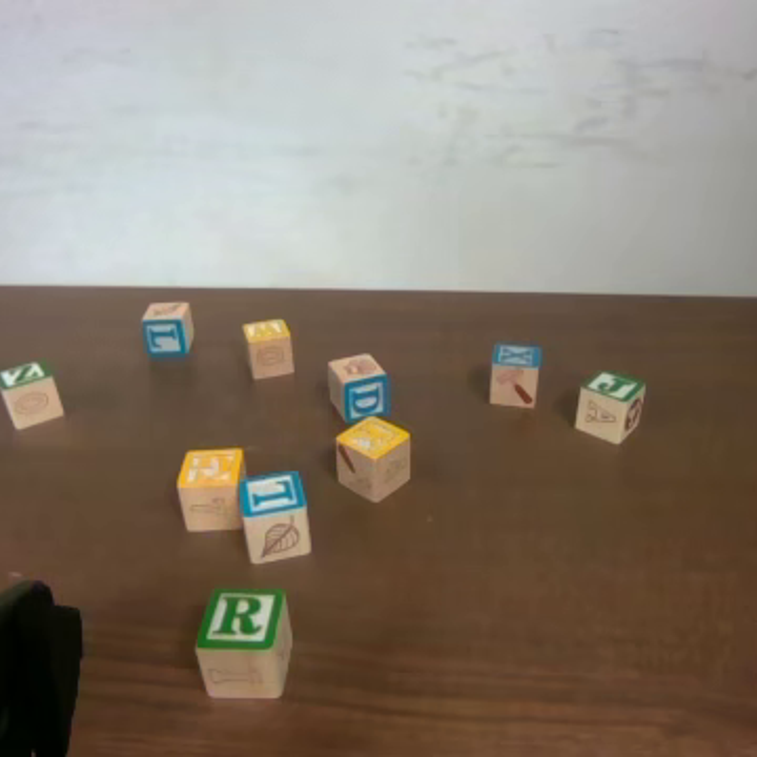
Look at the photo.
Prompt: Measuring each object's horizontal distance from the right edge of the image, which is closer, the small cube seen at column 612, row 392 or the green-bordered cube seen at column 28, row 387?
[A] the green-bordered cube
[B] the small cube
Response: B

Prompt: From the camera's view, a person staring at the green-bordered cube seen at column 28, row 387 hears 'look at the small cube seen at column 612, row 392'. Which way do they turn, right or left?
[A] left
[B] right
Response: B

